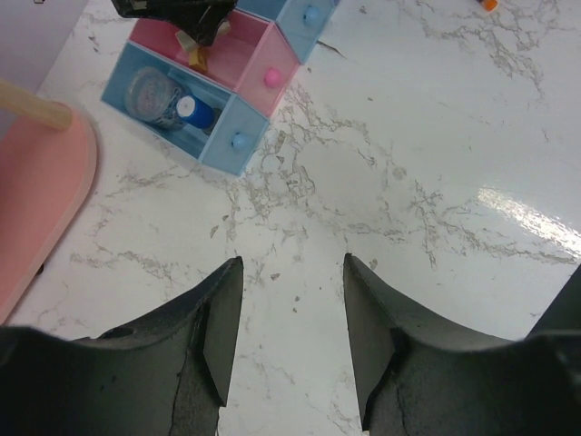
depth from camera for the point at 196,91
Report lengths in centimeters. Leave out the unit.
43.7
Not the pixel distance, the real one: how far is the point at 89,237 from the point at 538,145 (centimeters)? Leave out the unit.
52.6
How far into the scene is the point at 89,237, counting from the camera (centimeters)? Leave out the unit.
47.3
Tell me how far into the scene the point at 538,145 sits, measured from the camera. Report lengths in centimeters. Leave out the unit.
31.3
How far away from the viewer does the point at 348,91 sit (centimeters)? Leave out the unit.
37.8
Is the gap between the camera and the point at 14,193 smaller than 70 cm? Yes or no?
yes
